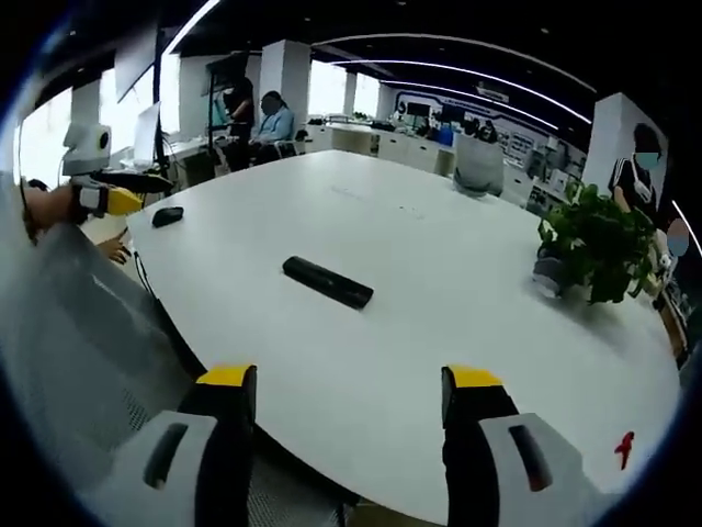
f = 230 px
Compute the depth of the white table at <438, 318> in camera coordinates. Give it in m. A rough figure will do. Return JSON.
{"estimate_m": 0.31}
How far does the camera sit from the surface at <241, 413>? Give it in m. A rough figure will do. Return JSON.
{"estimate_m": 0.07}
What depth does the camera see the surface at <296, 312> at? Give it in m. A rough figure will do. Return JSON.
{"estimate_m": 0.31}
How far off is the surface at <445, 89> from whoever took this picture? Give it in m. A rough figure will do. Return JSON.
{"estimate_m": 4.25}
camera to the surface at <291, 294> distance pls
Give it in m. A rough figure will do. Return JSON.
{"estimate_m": 0.33}
